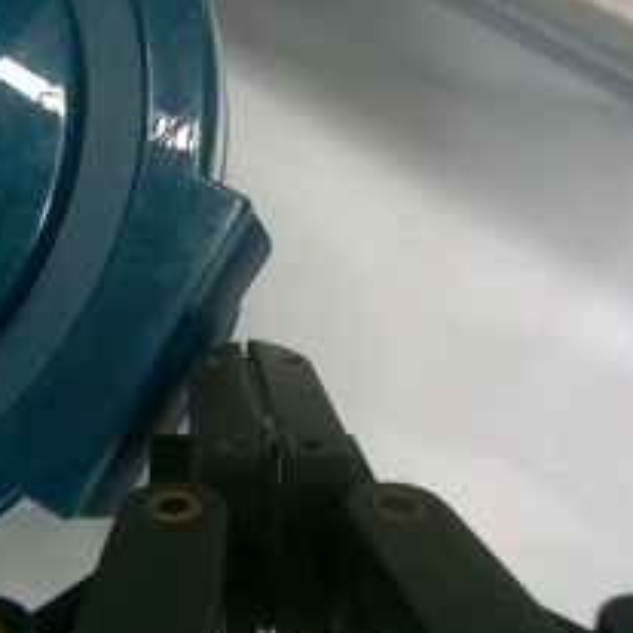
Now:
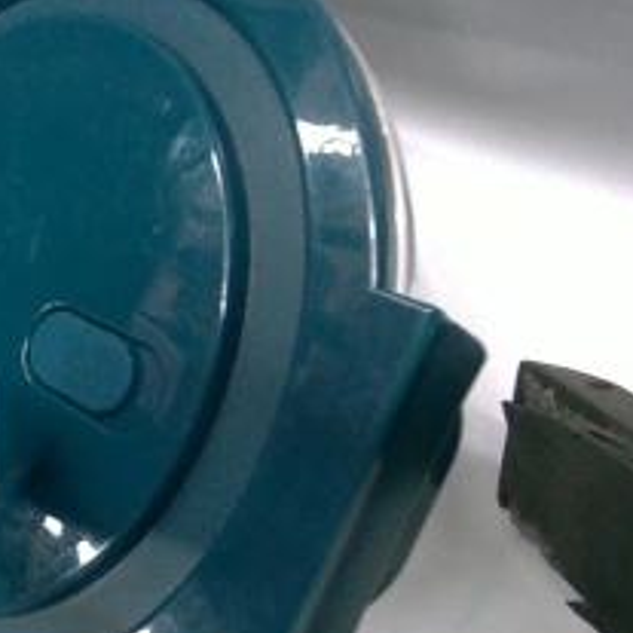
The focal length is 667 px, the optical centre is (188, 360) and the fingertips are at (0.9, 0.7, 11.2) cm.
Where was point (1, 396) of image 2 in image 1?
out of view
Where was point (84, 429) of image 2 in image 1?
out of view
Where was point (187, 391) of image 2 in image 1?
[13, 248]
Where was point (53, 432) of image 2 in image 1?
out of view
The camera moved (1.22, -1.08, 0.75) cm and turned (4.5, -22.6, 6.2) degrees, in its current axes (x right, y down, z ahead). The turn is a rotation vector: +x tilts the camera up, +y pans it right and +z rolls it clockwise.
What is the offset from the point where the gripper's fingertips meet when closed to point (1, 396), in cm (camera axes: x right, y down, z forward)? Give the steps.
In image 1: out of view, so can't triangulate
Estimated depth ≈ 9.6 cm
Right of the camera = (x - centre x) × depth / focal length = (1 - 188) × 9.6 / 667 = -2.7 cm
Down from the camera = (y - centre y) × depth / focal length = (396 - 360) × 9.6 / 667 = 0.5 cm
Offset = (right, down, depth) - fingertips = (-2.7, 0.5, 9.6) - (0.9, 0.7, 11.2) = (-3.6, -0.2, -1.6) cm
Between the fingers? maybe
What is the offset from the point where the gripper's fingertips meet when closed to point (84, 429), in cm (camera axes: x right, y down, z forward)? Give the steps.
In image 1: out of view, so can't triangulate
Estimated depth ≈ 9.9 cm
Right of the camera = (x - centre x) × depth / focal length = (84 - 188) × 9.9 / 667 = -1.5 cm
Down from the camera = (y - centre y) × depth / focal length = (429 - 360) × 9.9 / 667 = 1.0 cm
Offset = (right, down, depth) - fingertips = (-1.5, 1.0, 9.9) - (0.9, 0.7, 11.2) = (-2.4, 0.3, -1.3) cm
Between the fingers? maybe
